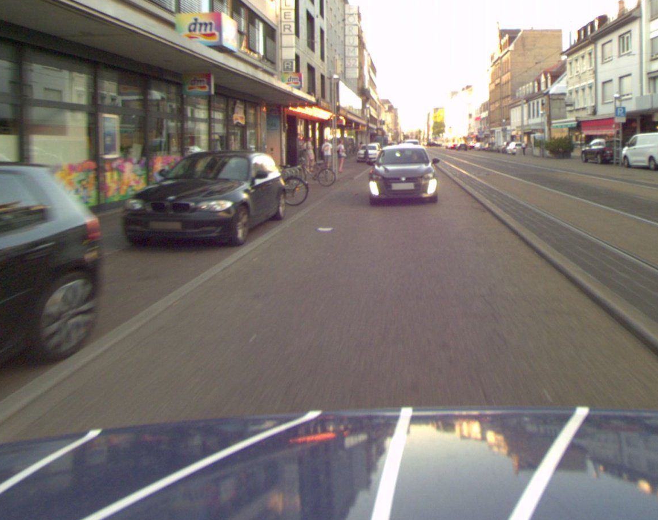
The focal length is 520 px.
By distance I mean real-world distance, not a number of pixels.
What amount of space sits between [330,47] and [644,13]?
78.2 ft

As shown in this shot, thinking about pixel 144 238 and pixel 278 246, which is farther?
pixel 278 246

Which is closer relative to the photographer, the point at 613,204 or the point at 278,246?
the point at 278,246

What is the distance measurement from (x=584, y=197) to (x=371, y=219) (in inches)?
227

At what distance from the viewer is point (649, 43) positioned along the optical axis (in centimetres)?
3081

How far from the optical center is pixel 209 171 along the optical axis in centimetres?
1016

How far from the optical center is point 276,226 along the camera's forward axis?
10796 mm

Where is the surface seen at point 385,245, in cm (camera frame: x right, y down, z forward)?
(96, -25, 857)

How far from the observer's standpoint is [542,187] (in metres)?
15.5

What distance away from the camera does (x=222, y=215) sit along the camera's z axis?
790cm

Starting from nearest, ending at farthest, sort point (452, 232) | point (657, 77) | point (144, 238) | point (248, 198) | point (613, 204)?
point (144, 238) < point (248, 198) < point (452, 232) < point (613, 204) < point (657, 77)

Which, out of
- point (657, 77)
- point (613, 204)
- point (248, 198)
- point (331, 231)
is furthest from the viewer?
point (657, 77)

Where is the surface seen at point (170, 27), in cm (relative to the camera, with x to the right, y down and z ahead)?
(-429, -632, 1394)

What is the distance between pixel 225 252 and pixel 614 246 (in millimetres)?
5697

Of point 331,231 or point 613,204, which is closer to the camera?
point 331,231

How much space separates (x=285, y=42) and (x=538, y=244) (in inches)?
838

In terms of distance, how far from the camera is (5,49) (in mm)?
8768

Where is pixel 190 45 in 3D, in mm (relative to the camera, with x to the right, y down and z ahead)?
(-2992, -4668, 11236)

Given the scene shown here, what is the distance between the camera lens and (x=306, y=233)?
1013 cm

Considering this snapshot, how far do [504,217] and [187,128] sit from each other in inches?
379

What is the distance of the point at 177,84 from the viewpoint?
14293 millimetres

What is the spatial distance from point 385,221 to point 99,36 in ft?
20.5

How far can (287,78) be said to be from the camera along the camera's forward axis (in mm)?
25545
